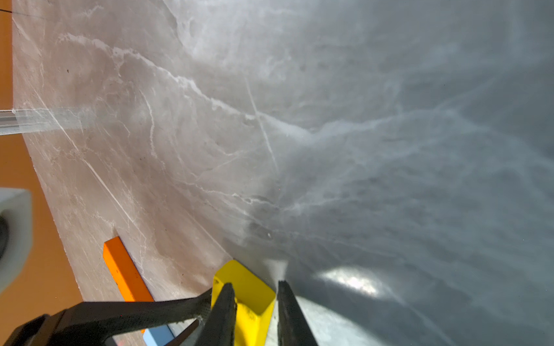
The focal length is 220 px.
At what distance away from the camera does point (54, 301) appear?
0.463 meters

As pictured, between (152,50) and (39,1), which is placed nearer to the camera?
(152,50)

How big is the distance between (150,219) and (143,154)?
51 mm

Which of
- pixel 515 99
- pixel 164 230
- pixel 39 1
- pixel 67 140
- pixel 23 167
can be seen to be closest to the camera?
pixel 515 99

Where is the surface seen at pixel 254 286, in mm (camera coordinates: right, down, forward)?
(-11, 51, 106)

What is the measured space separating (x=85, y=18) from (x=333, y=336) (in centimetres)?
24.7

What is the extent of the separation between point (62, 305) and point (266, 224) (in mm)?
677

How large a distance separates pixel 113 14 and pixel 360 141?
16.5 cm

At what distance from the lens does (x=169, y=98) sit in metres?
0.117

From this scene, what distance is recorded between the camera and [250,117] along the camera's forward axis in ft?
0.296

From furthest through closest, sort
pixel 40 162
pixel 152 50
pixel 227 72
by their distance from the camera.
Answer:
pixel 40 162, pixel 152 50, pixel 227 72

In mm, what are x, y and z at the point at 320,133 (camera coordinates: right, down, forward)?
(14, -13, 76)

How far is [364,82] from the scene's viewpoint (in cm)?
6.6

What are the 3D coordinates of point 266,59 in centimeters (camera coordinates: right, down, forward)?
(-0.4, -3.9, 8.0)

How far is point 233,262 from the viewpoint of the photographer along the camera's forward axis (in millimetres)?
115

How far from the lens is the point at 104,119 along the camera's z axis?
17.2 cm

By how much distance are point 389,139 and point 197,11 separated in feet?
0.300

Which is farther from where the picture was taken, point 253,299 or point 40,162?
point 40,162

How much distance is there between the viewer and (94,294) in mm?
379

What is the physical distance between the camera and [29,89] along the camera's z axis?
306 mm

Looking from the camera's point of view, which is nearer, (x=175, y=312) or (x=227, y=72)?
(x=227, y=72)

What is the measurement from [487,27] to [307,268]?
0.085 meters

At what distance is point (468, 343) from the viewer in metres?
0.068
